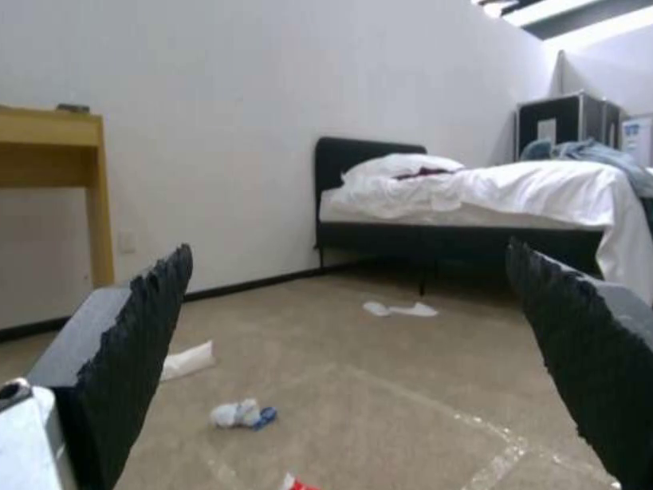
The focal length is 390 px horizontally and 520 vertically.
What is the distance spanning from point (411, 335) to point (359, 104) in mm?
2071

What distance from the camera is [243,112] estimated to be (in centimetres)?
273.7

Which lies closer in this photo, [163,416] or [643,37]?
[163,416]

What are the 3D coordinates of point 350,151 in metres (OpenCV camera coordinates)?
(0.199, -0.592, 3.313)

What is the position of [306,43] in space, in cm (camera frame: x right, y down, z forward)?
(-15.7, -117.2, 305.5)

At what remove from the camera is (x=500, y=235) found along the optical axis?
2.037 meters

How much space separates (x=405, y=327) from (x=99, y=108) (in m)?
1.892

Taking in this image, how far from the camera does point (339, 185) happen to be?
3.265 metres

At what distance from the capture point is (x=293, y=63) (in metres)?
2.989

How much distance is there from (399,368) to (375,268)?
1929 mm

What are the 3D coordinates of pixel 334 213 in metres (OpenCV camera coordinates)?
(0.059, -0.180, 3.004)

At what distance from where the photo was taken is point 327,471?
2.995 feet

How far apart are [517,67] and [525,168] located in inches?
150.92

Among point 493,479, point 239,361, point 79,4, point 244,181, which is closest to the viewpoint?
point 493,479

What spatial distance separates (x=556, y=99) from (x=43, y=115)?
517.1 centimetres

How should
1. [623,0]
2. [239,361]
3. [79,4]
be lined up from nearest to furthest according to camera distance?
1. [239,361]
2. [79,4]
3. [623,0]

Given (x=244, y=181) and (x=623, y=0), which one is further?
(x=623, y=0)

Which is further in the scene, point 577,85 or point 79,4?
point 577,85

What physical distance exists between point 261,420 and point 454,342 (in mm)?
912

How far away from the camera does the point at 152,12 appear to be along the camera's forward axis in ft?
7.654

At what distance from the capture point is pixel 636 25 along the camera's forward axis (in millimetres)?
5444

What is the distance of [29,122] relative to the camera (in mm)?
1604

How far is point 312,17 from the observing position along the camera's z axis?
3.080 m
